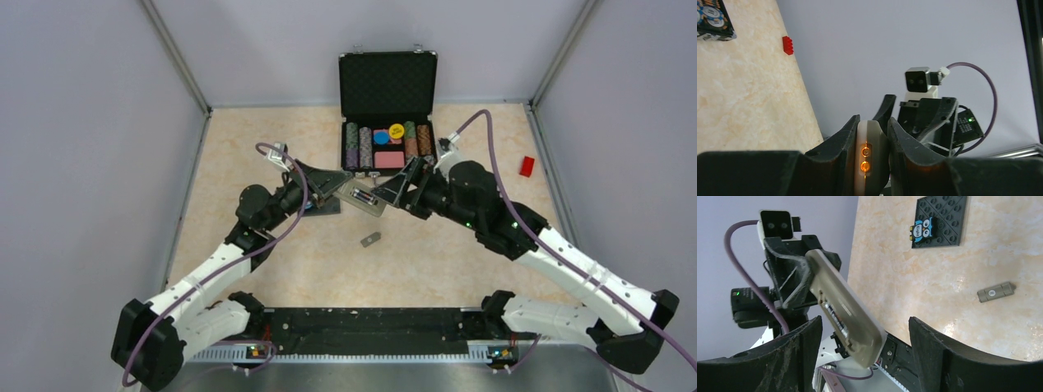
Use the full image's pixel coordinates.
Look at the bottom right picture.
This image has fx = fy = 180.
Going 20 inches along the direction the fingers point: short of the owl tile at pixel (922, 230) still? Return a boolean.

False

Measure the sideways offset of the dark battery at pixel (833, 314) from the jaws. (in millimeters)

Best guess: 29 millimeters to the left.

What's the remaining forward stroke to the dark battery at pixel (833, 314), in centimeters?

I'd say 0.8 centimeters.

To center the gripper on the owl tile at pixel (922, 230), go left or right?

Hmm, right.

